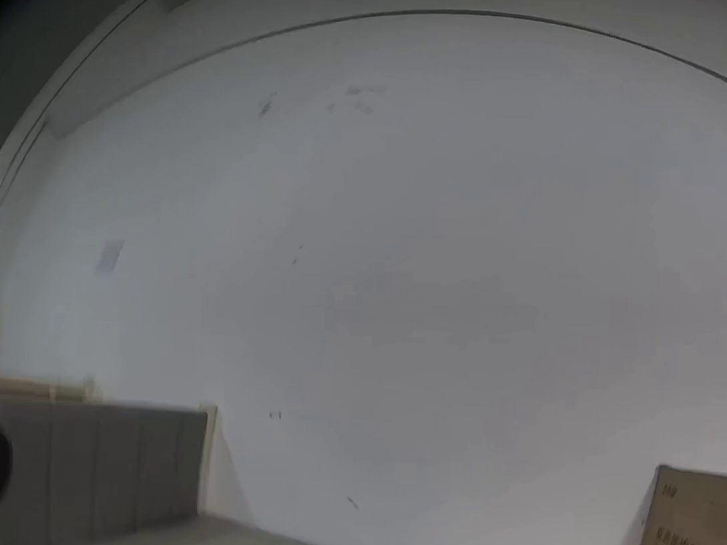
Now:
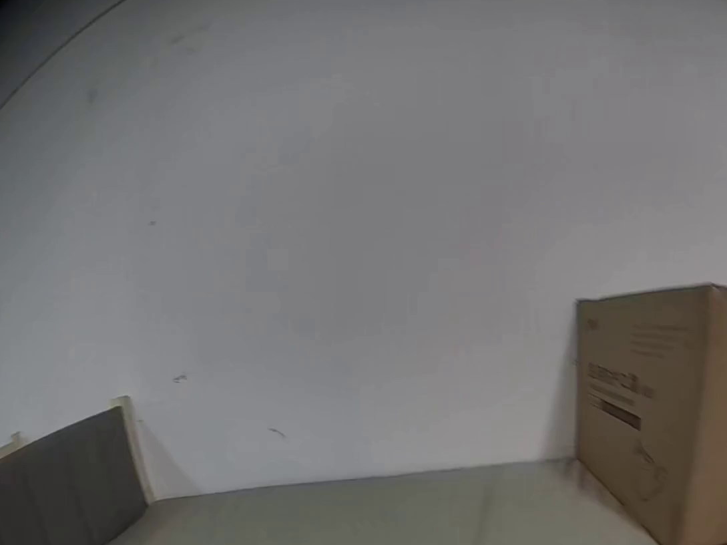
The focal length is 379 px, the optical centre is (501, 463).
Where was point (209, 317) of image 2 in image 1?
[323, 370]
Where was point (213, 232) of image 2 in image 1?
[352, 294]
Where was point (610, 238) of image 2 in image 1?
[701, 414]
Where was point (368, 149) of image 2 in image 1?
[513, 274]
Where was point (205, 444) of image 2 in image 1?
[275, 483]
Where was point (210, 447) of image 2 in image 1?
[279, 488]
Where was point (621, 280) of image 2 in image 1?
[702, 455]
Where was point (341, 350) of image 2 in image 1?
[438, 450]
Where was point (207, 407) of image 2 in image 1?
[291, 451]
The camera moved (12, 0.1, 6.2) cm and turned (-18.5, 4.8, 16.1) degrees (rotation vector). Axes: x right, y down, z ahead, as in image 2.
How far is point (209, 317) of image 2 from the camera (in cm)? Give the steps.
Match in image 1: (323, 370)
Lens distortion: too large to triangulate
Depth by eye ≈ 86.4 cm
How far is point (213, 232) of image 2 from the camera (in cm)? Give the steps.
Match in image 1: (352, 294)
Lens distortion: too large to triangulate
Depth by eye ≈ 77.6 cm
